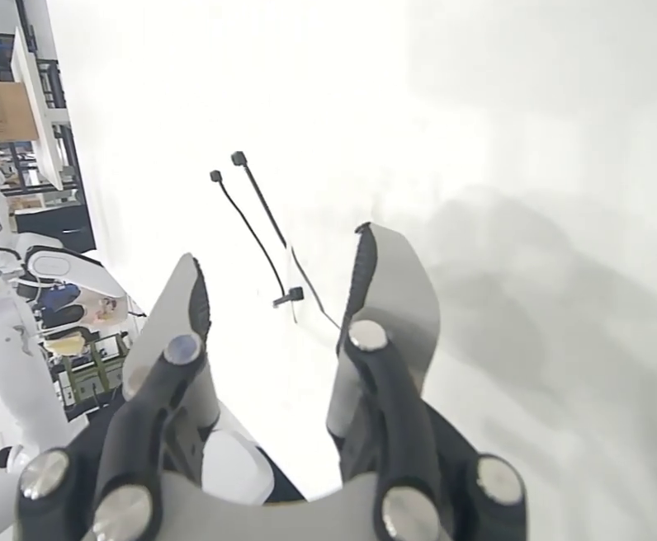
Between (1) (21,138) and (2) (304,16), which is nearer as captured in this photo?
(2) (304,16)

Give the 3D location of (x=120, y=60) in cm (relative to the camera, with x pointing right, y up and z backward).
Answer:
(-20.8, 21.2, -34.1)

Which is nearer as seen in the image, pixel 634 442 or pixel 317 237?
pixel 634 442

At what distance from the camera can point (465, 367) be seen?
0.139 metres

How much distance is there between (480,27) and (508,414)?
118mm

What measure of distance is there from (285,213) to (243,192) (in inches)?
1.75

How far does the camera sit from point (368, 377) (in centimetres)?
7.8

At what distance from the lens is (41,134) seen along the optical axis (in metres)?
1.328

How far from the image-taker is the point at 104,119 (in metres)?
0.442

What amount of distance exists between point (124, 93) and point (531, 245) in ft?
1.322

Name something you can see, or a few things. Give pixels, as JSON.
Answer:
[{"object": "zip ties", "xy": [254, 232]}]

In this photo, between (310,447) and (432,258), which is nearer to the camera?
(432,258)

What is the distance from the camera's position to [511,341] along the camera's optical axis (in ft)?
0.408

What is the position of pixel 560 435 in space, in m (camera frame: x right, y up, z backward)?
(0.067, -0.048, -0.121)

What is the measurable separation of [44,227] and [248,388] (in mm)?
2008

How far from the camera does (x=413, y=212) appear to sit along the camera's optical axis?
0.139m

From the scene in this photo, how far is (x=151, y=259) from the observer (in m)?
0.432

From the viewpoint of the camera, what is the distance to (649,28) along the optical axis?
8.5cm
